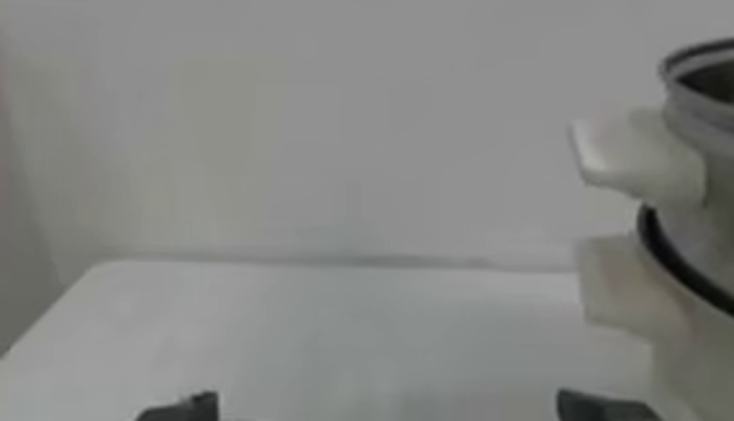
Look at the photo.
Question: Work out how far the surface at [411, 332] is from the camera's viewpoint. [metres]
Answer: The depth is 0.604 metres.

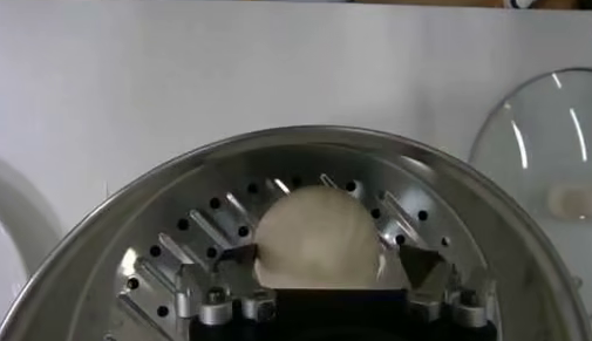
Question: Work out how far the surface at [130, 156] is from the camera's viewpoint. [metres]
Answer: The depth is 0.369 metres.

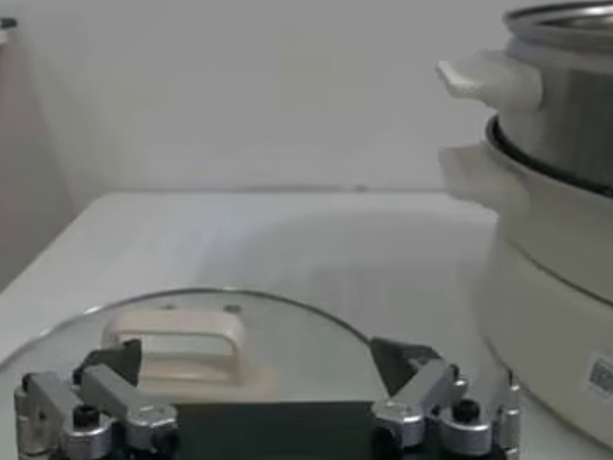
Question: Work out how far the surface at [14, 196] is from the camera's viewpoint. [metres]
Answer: The depth is 0.726 metres.

